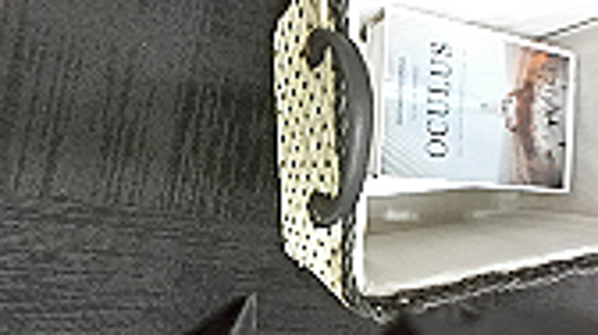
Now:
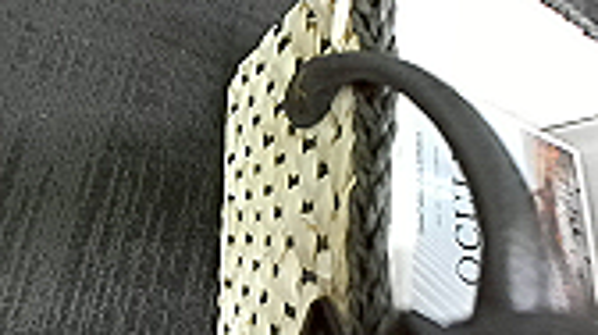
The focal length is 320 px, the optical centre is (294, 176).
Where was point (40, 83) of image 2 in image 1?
[140, 17]
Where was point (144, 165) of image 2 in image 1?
[220, 85]
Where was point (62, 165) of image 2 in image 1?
[161, 85]
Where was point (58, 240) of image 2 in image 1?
[163, 143]
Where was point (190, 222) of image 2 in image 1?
[258, 134]
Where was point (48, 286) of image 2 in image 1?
[158, 176]
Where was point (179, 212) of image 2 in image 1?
[250, 124]
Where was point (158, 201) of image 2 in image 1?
[233, 116]
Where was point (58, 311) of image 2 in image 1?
[167, 195]
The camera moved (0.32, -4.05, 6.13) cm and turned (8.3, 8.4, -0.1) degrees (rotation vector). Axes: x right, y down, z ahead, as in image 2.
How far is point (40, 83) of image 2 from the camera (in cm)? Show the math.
In image 1: (140, 17)
Lens distortion: small
Corrected for the turn = (140, 17) rotated by (-8.3, -8.4, 0.1) degrees = (90, 60)
Parallax in x = 90 - 40 = 50 px
Pixels from centre = 90 - 294 = -204 px
Depth = (focal length * move right - pixels from centre * move ahead) / parallax = (320 * 0.32 - (-204) * 6.13) / 50 = (102.4 - (-1250.52)) / 50 = 1352.92 / 50 = 27.1 cm
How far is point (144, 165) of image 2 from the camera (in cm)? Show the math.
In image 1: (220, 85)
Lens distortion: small
Corrected for the turn = (220, 85) rotated by (-8.3, -8.4, 0.1) degrees = (172, 130)
Parallax in y = 130 - 165 = -35 px
Pixels from centre = 130 - 176 = -46 px
Depth = (focal length * move down - pixels from centre * move ahead) / parallax = (320 * (-4.05) - (-46) * 6.13) / (-35) = (-1296 - (-281.98)) / (-35) = -1014.02 / (-35) = 29.0 cm
